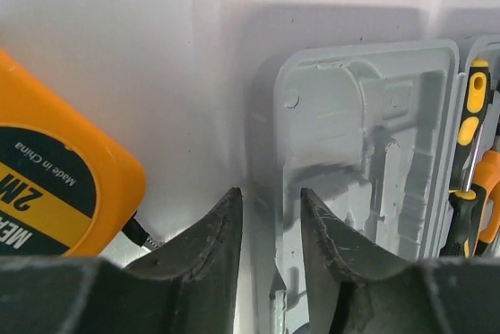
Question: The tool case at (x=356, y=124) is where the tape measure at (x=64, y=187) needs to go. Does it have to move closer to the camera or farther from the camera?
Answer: farther

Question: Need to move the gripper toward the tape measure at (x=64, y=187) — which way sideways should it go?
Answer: left

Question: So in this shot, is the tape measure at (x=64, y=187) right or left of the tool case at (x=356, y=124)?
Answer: left

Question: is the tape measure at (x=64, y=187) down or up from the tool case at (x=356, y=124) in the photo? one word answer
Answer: down

